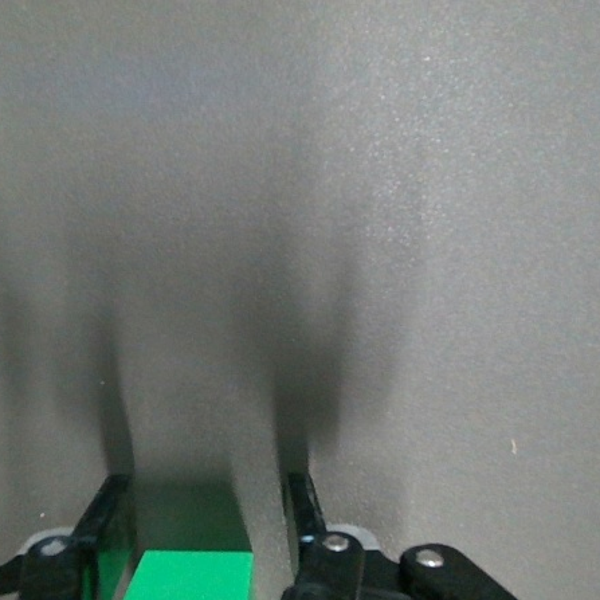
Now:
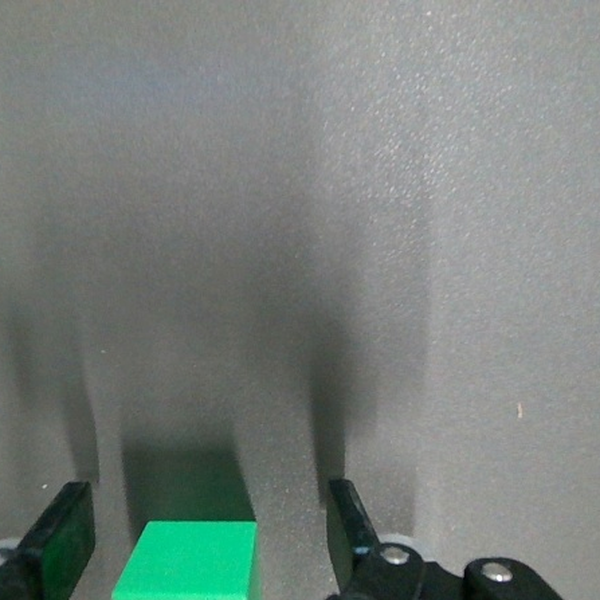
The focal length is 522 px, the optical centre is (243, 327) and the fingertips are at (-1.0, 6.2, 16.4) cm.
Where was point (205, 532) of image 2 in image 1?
[202, 563]
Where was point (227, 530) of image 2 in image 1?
[224, 561]
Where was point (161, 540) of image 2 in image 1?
[159, 570]
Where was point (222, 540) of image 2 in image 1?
[219, 571]
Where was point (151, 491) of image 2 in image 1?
[147, 524]
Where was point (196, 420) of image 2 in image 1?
[194, 451]
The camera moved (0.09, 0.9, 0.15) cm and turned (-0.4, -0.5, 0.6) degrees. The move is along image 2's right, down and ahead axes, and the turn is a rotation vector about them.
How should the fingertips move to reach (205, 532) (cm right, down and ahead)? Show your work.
Same point in image 1: (202, 563)
Lens distortion: small
Without the rotation = (202, 563) rotated by (0.4, 0.5, -0.6) degrees = (209, 559)
Disparity in y = 559 − 532 = 27 px
Pixels from centre = 559 − 327 = 232 px
Depth = (focal length × move down − pixels from centre × move ahead) / disparity = (522 × 0.9 − 232 × 0.15) / 27 = (469.8 − 34.8) / 27 = 435 / 27 = 16.1 cm
Right of the camera = (x − centre x) × depth / focal length = (205 − 243) × 16.1 / 522 = -1.2 cm
Down from the camera = (y − centre y) × depth / focal length = (532 − 327) × 16.1 / 522 = 6.3 cm
From the fingertips = (right, down, depth) − fingertips = (-1.2, 6.3, 16.1) − (-1.0, 6.2, 16.4) = (-0.2, 0.1, -0.3) cm
If I closed now, would that point be between the fingertips? yes
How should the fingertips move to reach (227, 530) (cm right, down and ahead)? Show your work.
Same point in image 1: (224, 561)
Lens distortion: small
Without the rotation = (224, 561) rotated by (0.4, 0.5, -0.6) degrees = (231, 557)
Disparity in y = 557 − 530 = 27 px
Pixels from centre = 557 − 327 = 230 px
Depth = (focal length × move down − pixels from centre × move ahead) / disparity = (522 × 0.9 − 230 × 0.15) / 27 = (469.8 − 34.5) / 27 = 435.3 / 27 = 16.1 cm
Right of the camera = (x − centre x) × depth / focal length = (227 − 243) × 16.1 / 522 = -0.5 cm
Down from the camera = (y − centre y) × depth / focal length = (530 − 327) × 16.1 / 522 = 6.3 cm
From the fingertips = (right, down, depth) − fingertips = (-0.5, 6.3, 16.1) − (-1.0, 6.2, 16.4) = (0.5, 0.1, -0.3) cm
If I closed now, would that point be between the fingertips? yes
